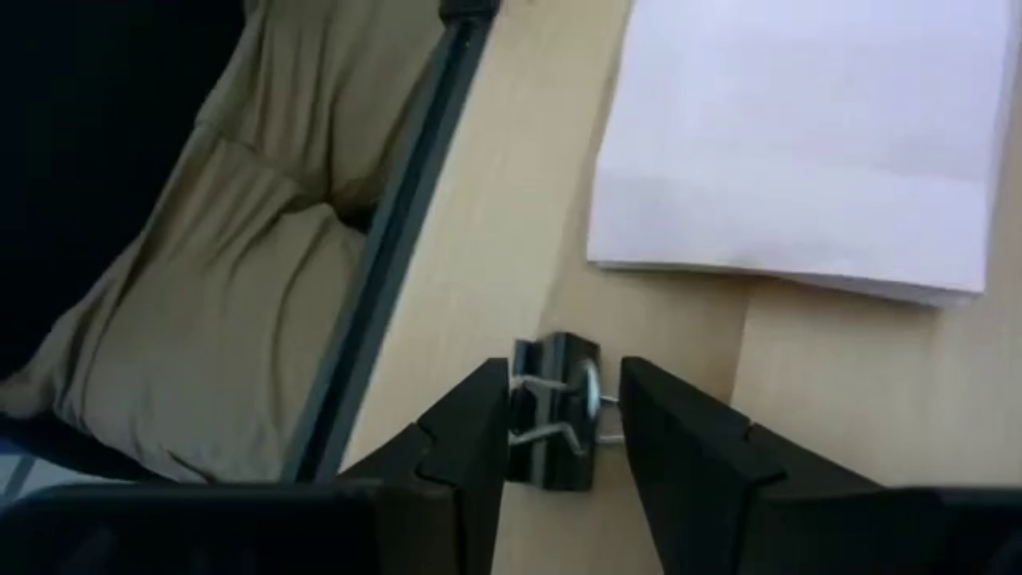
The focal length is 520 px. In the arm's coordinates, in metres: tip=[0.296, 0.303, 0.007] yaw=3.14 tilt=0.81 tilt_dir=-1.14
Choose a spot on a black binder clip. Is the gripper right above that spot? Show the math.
Black binder clip: pixel (559, 400)
Spot straight below the gripper: (579, 386)
Error right in the image ≈ -0.005 m
Error up in the image ≈ -0.003 m
Image right, in the arm's axes = (cos(yaw), sin(yaw)) = (cos(3.14), sin(3.14)) = (-1.000, 0.002)
Image up, in the arm's axes = (-sin(yaw), cos(yaw)) = (-0.002, -1.000)
Move = error right · image right + error up · image up = -0.005 · (-1.000, 0.002) + (-0.003) · (-0.002, -1.000) = (0.005, 0.003) m
New position = tip + move = (0.296, 0.303) + (0.005, 0.003) = (0.301, 0.306) m
Length of the move = √(0.005² + 0.003²) = 0.006 m
Lined up (within 0.02 m)? 0.006 < 0.02, so yes
